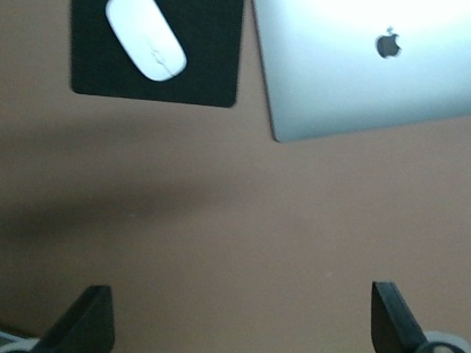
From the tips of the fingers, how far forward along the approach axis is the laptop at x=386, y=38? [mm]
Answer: Close to 383 mm.
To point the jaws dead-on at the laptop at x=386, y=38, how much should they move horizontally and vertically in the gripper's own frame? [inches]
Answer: Shift 5.8 in right and 5.4 in up.
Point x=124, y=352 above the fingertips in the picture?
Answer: No.
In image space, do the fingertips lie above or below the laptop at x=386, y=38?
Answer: The fingertips appear below the laptop at x=386, y=38 in the 2D image.
